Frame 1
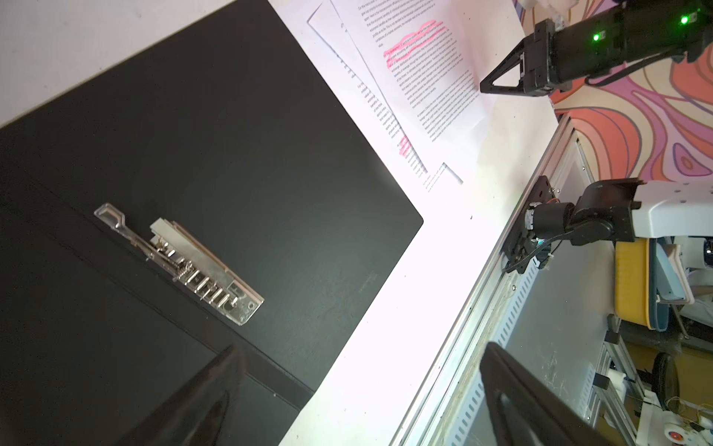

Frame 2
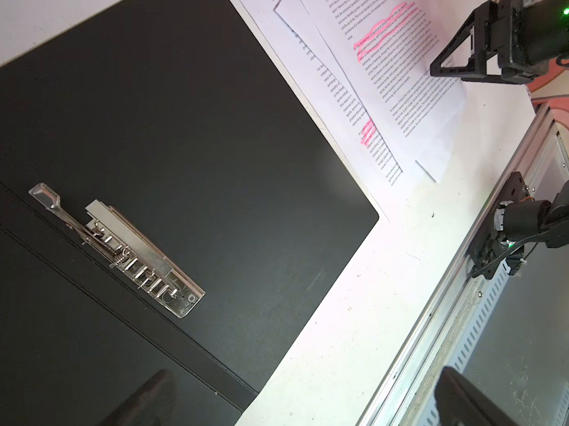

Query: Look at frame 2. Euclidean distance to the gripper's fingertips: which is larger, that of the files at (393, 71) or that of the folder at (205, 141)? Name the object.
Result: files
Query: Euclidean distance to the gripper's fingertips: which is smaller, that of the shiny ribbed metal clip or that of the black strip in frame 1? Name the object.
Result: shiny ribbed metal clip
